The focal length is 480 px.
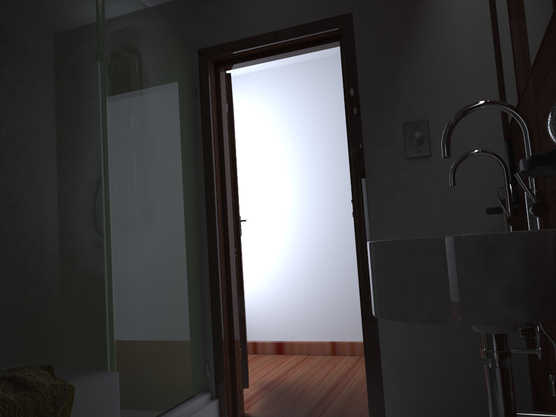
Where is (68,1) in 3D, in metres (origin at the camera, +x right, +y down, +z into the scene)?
(-0.88, -0.87, 2.03)

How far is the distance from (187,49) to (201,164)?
634 millimetres

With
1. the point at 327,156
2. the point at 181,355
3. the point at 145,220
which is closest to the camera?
the point at 145,220

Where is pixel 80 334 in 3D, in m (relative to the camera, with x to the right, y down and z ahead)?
(-0.78, 0.50, 1.90)

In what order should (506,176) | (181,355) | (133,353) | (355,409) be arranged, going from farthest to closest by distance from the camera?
1. (355,409)
2. (181,355)
3. (133,353)
4. (506,176)

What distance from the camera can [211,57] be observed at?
2.63 meters

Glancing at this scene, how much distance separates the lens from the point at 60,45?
79.8 inches

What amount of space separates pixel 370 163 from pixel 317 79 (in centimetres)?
201

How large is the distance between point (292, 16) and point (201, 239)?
125 centimetres

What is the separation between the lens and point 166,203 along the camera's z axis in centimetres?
231

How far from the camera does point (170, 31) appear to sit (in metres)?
2.49

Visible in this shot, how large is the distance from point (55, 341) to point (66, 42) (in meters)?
1.23

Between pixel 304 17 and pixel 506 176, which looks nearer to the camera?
pixel 506 176

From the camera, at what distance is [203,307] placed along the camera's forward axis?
254 cm

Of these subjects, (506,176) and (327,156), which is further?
(327,156)

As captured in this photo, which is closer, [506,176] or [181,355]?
[506,176]

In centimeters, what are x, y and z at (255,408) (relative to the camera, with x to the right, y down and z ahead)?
(-12, 111, 267)

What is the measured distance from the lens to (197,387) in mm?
2414

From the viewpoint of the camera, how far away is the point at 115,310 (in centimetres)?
191

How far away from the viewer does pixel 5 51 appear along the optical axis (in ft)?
7.04

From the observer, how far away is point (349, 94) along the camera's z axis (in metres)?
2.33

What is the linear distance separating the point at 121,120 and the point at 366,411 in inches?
73.9

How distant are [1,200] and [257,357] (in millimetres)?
2511
